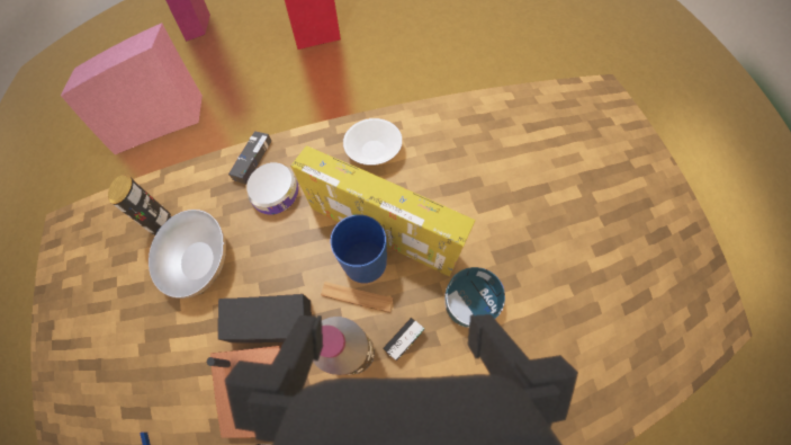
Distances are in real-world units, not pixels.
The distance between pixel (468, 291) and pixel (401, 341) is 121 millimeters.
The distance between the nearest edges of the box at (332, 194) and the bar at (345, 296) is 66 millimeters.
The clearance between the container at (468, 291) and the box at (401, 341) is 39 millimeters.
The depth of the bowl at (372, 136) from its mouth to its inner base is 27 millimeters.
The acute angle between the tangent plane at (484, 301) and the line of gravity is 90 deg.
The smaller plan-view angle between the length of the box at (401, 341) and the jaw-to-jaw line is 48 deg.
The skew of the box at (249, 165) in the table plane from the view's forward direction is 20 deg.
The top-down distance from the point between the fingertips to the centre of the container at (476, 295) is 128 millimeters.
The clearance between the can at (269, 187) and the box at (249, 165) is 19 millimeters.
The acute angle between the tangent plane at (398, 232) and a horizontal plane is 90 deg.
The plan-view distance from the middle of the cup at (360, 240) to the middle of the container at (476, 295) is 164 millimeters.
